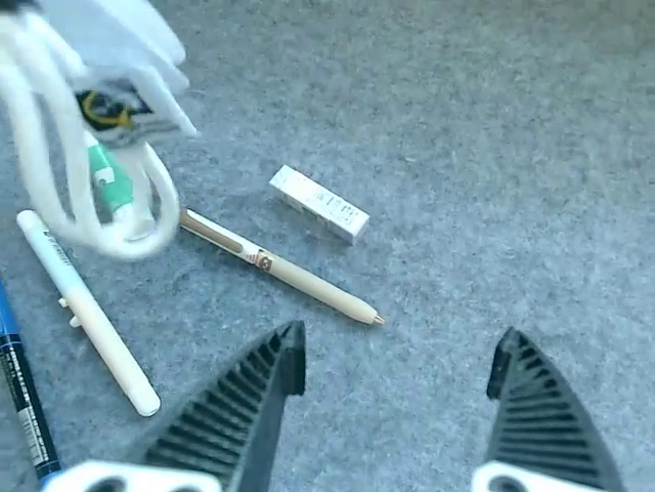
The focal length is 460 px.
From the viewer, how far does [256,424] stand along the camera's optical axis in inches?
3.62

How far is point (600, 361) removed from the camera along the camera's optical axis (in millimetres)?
243

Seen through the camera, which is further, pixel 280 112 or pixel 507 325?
pixel 280 112

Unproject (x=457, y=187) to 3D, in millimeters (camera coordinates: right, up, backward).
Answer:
(72, 36, -282)

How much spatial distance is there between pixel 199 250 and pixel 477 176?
17.3 cm

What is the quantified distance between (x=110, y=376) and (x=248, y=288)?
0.271ft

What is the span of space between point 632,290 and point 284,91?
0.242m

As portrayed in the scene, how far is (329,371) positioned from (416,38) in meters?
0.234

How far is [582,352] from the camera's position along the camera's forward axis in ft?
0.802

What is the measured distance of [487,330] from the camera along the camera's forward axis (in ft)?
0.816

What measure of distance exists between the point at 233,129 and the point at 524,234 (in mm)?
190

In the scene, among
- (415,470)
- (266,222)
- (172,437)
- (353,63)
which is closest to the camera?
(172,437)

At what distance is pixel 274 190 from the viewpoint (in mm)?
272

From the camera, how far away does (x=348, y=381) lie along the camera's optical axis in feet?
0.784

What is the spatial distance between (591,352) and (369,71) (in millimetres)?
219

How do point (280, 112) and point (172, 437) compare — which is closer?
point (172, 437)

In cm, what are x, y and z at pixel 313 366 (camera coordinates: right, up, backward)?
(-1.4, -6.3, -24.2)

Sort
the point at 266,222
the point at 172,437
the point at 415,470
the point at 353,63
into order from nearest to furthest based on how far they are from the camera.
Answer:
1. the point at 172,437
2. the point at 415,470
3. the point at 266,222
4. the point at 353,63

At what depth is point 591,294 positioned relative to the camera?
10.10 inches

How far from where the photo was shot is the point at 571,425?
8.9cm

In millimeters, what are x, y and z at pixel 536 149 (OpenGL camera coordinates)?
(124, 61, -292)

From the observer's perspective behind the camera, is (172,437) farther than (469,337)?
No

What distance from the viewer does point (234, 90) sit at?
1.010 ft
